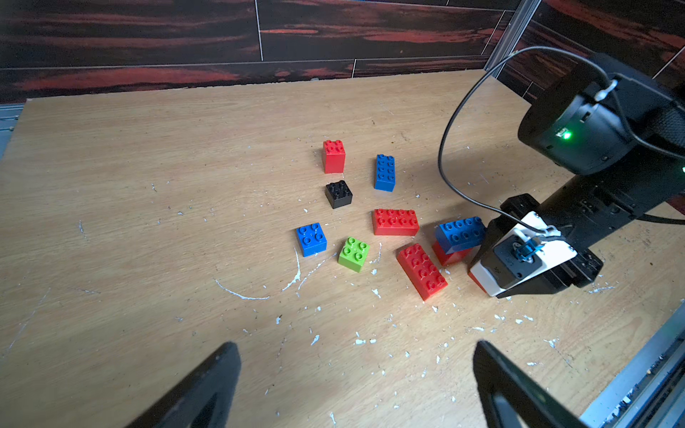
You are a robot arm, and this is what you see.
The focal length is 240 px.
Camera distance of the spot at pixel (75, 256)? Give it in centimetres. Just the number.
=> 27.0
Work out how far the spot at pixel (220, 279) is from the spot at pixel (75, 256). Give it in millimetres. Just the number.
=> 162
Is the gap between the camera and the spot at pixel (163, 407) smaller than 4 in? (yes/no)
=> Yes.
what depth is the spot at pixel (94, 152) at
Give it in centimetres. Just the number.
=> 35.7
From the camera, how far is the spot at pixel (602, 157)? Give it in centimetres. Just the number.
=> 19.0
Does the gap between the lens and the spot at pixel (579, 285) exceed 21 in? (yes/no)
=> No.
